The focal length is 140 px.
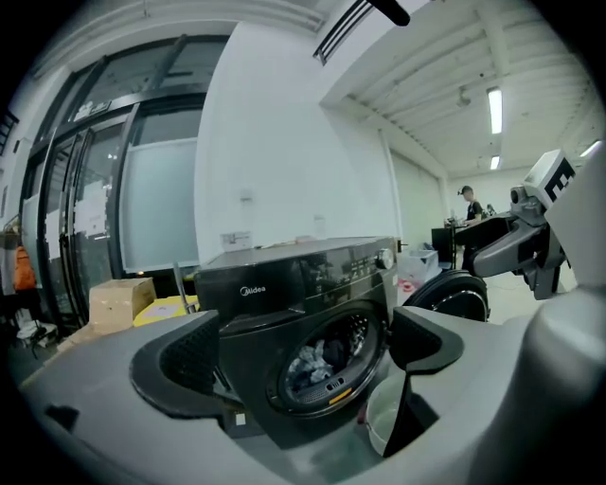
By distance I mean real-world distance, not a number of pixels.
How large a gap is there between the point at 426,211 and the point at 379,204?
226.6 centimetres

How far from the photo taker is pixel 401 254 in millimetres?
1632

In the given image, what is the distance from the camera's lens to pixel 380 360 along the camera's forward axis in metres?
0.444

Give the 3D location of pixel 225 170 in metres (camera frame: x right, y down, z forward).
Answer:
(-0.596, -0.529, 0.909)

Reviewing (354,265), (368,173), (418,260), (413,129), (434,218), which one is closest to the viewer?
(354,265)

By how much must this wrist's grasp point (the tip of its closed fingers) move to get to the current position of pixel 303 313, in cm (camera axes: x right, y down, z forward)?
(-1.6, 9.6, 17.3)

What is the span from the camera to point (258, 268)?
0.835 feet

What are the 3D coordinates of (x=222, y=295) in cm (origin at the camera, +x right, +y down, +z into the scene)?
(-15.2, 9.6, 22.8)

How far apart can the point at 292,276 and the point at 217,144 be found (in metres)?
1.190

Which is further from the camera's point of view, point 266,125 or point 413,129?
point 413,129

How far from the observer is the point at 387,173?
1810 mm

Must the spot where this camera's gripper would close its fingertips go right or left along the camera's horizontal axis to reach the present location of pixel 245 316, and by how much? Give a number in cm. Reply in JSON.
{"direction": "left", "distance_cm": 12.3}

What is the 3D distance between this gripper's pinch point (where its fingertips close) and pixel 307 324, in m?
0.217

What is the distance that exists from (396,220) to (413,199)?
3.900 feet

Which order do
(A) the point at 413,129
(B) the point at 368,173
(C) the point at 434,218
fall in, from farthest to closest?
(C) the point at 434,218, (A) the point at 413,129, (B) the point at 368,173

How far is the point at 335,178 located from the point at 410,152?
7.990 feet

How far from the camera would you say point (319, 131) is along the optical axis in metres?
1.262

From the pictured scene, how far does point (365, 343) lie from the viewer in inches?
19.46

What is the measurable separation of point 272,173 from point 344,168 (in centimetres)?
78.7

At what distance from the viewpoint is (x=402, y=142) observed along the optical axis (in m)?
2.076

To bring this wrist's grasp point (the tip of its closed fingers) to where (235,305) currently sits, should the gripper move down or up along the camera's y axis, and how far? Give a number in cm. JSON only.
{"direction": "down", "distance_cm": 6.3}

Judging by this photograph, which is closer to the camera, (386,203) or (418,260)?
(418,260)

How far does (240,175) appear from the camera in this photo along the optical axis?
957mm

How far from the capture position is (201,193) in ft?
2.751

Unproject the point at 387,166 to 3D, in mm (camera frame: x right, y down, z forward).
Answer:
(1189, -1119, 1817)

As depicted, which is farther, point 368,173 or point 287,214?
point 368,173

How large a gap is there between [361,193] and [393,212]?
713 millimetres
